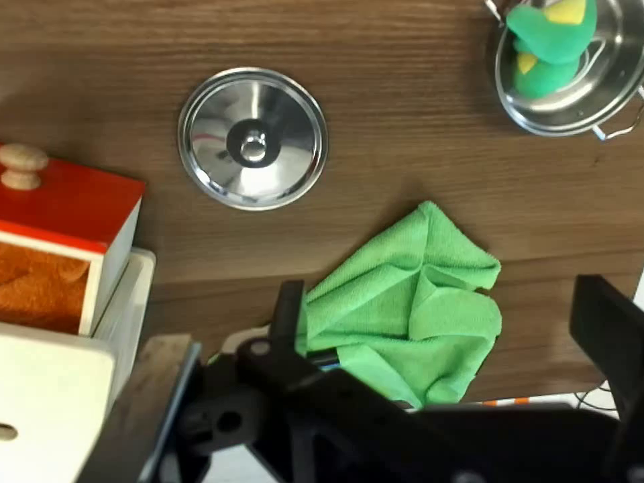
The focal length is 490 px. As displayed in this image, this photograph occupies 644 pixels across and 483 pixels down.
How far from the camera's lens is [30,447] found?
30.8 centimetres

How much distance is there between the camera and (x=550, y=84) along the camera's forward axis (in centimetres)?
28.6

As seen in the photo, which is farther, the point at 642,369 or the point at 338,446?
the point at 642,369

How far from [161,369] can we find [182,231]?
10.55 inches

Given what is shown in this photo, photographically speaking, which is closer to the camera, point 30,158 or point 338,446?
point 338,446

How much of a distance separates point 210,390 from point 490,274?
308 mm

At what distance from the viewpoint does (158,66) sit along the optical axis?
0.987 ft

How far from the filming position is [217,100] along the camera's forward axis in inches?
12.18

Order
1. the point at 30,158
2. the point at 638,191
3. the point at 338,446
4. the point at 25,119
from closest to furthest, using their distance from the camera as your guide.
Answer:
the point at 338,446
the point at 30,158
the point at 25,119
the point at 638,191

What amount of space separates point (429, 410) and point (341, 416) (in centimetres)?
1.9

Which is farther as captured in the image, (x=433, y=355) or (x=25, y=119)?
(x=433, y=355)

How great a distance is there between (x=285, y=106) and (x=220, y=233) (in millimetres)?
108

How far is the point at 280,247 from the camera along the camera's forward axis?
37.5 cm

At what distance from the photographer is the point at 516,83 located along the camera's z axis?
0.960 feet

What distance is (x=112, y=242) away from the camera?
26.6 centimetres

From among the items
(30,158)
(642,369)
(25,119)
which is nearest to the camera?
(642,369)

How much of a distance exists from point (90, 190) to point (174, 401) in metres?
0.239

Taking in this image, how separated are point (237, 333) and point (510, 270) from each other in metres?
0.232

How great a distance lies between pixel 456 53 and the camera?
30.4 cm

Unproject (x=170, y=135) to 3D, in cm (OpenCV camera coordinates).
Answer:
(-9.6, -6.8, 32.3)

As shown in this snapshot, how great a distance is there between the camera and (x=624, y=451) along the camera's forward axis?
0.071 m

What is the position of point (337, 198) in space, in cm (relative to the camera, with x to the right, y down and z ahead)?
(1.1, -3.1, 35.5)

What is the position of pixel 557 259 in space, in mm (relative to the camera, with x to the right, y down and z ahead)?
(195, 15, 394)
